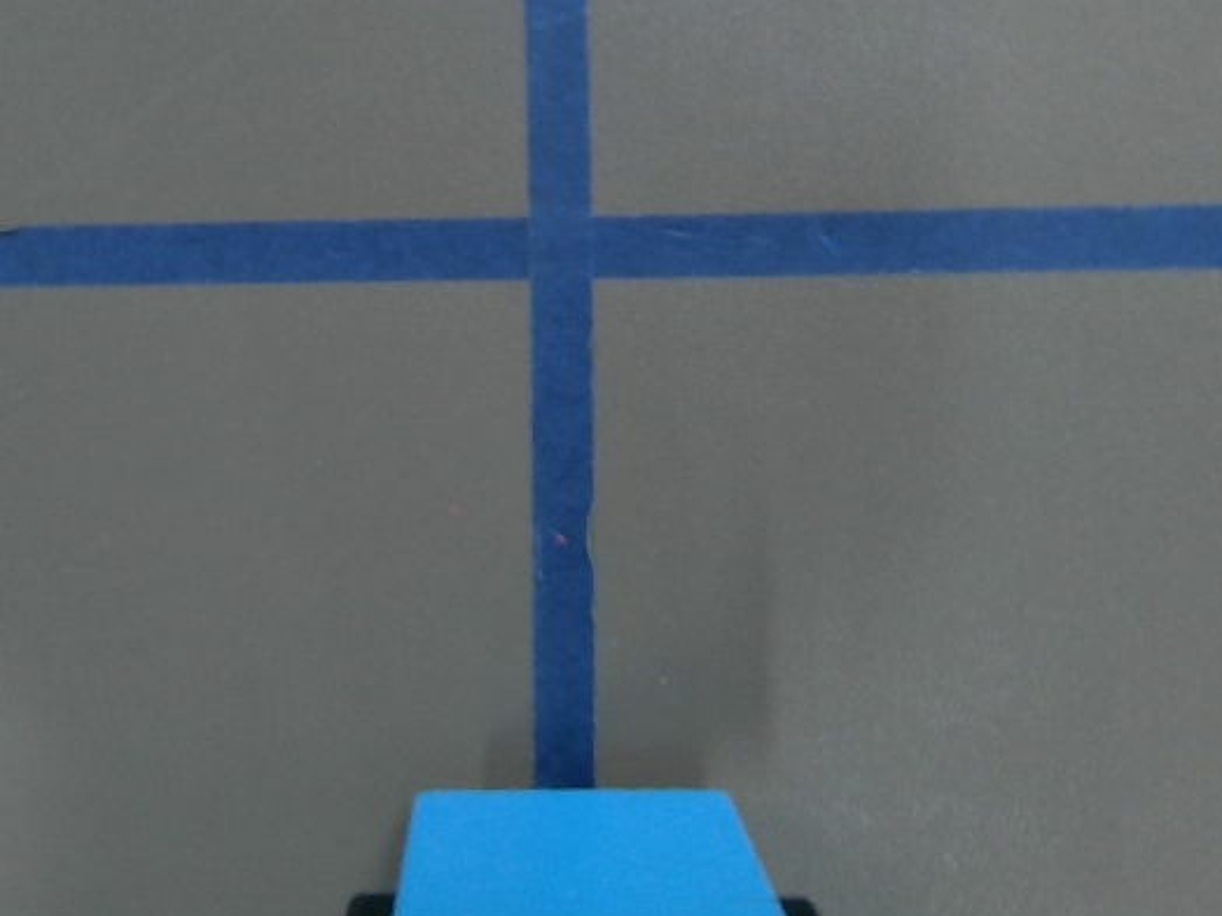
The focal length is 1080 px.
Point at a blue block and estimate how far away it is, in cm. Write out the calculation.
Pixel: (498, 858)
Edges: (405, 858), (758, 858)
Span in pixels = 758 - 405 = 353 px
Physical span: about 4.6 cm
Distance = focal length * physical span / span in pixels = 1080 * 4.6 / 353 = 14.1 cm
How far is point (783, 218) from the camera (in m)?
0.172
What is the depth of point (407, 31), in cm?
17.5
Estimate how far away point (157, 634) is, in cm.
18.1
